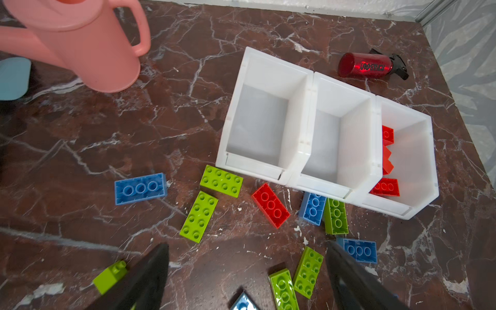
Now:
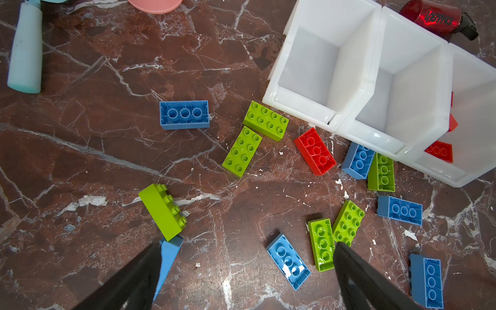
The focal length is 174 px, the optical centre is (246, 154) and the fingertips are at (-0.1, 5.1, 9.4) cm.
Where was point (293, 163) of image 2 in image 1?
[252, 217]
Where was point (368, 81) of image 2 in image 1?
[305, 143]
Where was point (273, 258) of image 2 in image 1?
out of view
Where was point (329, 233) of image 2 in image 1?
[290, 284]
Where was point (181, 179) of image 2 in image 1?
[141, 252]
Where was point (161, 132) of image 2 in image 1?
[119, 207]
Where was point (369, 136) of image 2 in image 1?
[316, 185]
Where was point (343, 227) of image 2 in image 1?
[303, 276]
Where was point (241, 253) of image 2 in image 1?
out of view
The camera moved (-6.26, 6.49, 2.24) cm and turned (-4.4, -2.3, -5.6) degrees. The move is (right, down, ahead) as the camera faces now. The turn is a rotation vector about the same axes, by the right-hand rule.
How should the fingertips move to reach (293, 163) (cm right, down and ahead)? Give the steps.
Same point in image 1: (252, 217)
Lens distortion: small
Corrected for the turn = (252, 217) rotated by (4.4, 2.3, 5.6) degrees = (253, 203)
Parallax in x = 253 - 293 = -40 px
Pixels from centre = 253 - 246 = 7 px
Depth = (focal length * move right - pixels from centre * move ahead) / parallax = (174 * (-6.26) - 7 * 2.24) / (-40) = (-1089.24 - 15.68) / (-40) = -1104.92 / (-40) = 27.6 cm
Right of the camera = (x - centre x) * depth / focal length = (293 - 246) * 27.6 / 174 = 7.5 cm
Down from the camera = (y - centre y) * depth / focal length = (163 - 154) * 27.6 / 174 = 1.4 cm
Offset = (right, down, depth) - fingertips = (7.5, 1.4, 27.6) - (-0.1, 5.1, 9.4) = (7.6, -3.7, 18.2) cm
Is that point where the fingertips would close? no
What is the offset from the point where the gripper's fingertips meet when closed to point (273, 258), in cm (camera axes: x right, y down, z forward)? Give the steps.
Same point in image 1: out of view, so can't triangulate
Depth ≈ 23.9 cm
Right of the camera ≈ 3.6 cm
Down from the camera ≈ 13.4 cm
Offset = (right, down, depth) - fingertips = (3.6, 13.4, 23.9) - (-0.1, 5.1, 9.4) = (3.7, 8.3, 14.5) cm
Is that point where the fingertips would close? no
